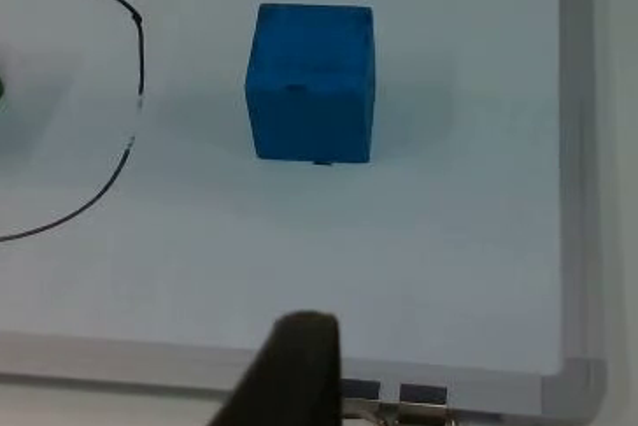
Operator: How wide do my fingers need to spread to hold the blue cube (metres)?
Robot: 0.052 meters
